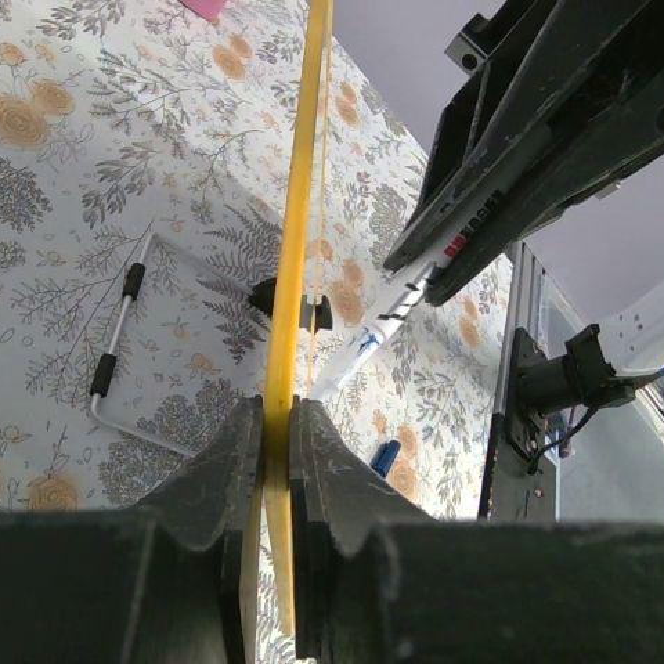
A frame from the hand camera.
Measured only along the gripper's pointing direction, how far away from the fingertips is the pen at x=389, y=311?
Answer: 3 cm
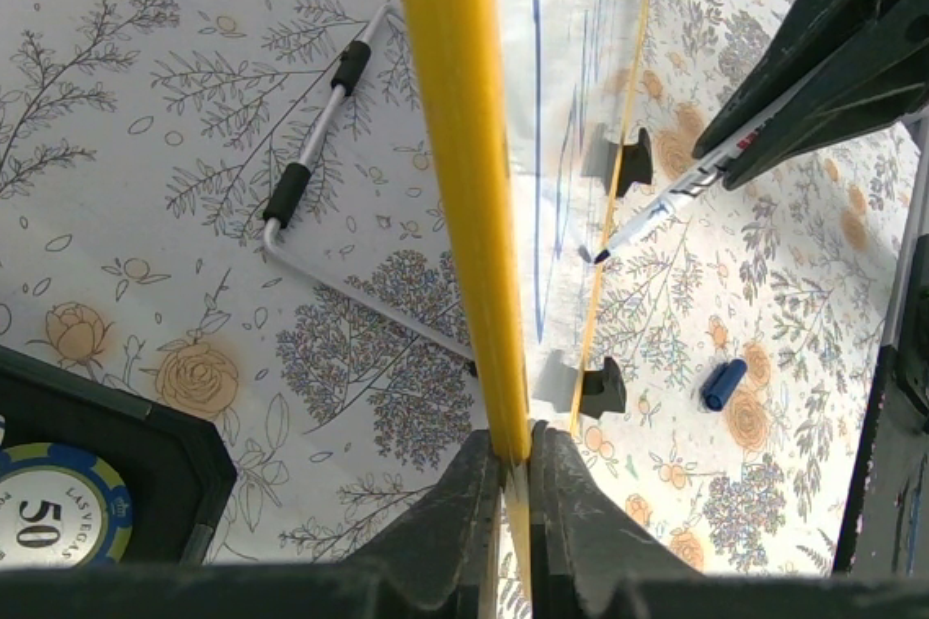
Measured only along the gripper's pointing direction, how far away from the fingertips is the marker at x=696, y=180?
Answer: 14 cm
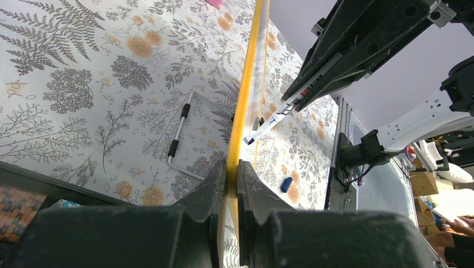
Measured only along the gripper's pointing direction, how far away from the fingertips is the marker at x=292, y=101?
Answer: 8 cm
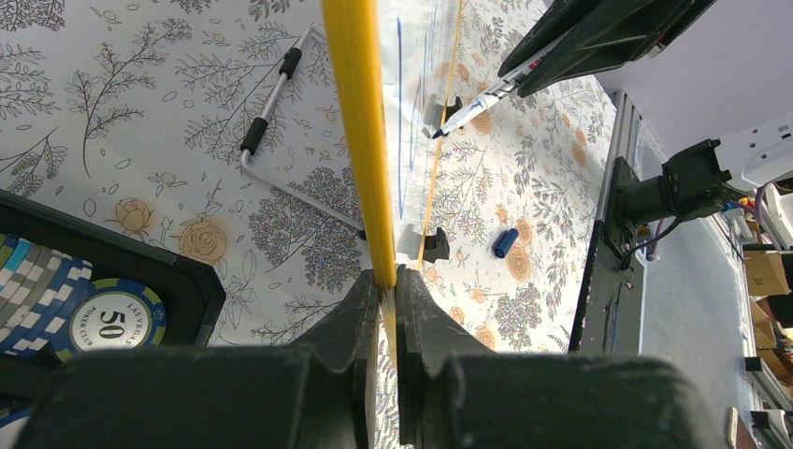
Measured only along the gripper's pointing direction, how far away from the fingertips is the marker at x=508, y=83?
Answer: 13 cm
